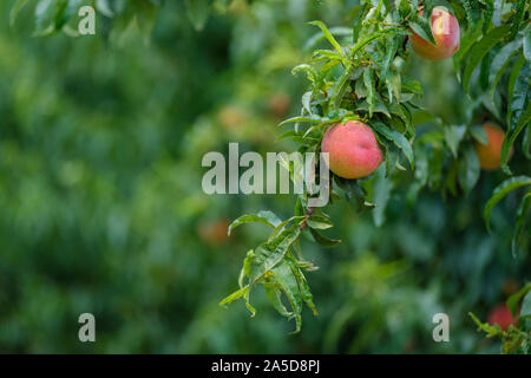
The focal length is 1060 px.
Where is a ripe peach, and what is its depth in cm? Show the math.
Position in the image: (352, 150)
Edges: (330, 128), (373, 171)
Size in pixels = sqrt((373 - 330)^2 + (171 - 128)^2) = 61 px
Real size: about 7.0 cm
Depth = focal length * real size / size in pixels = 1060 * 7.0 / 61 = 121.6 cm
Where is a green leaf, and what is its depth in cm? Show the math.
Position in the image: (289, 289)
Edges: (280, 264), (300, 330)
Size in pixels = sqrt((300 - 280)^2 + (330 - 264)^2) = 69 px
Real size: about 7.8 cm
Depth = focal length * real size / size in pixels = 1060 * 7.8 / 69 = 119.8 cm
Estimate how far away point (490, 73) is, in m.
1.421
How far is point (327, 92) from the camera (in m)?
1.263
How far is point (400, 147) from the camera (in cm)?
122.1
